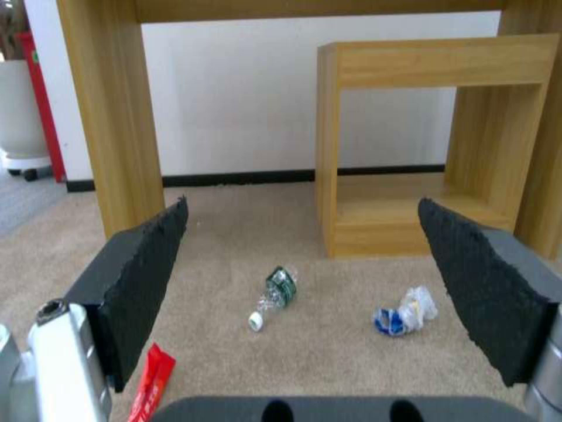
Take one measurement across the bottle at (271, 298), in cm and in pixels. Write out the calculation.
Physical size ≈ 6.8 cm
Edge pixels: (262, 294), (287, 305)
Apparent size = √((287 - 262)² + (305 - 294)²) = 27 px
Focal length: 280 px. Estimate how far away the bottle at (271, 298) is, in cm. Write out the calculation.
Depth = focal length × physical size / apparent size = 280 × 6.8 / 27 = 70.5 cm
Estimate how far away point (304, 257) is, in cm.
89.8
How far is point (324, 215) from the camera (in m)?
0.95
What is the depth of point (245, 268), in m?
0.86
